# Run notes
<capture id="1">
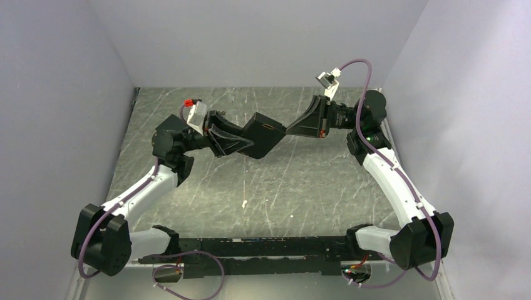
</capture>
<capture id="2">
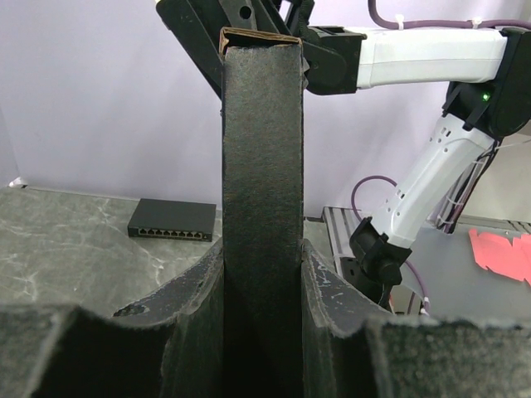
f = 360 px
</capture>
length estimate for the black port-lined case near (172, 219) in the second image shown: 0.160 m
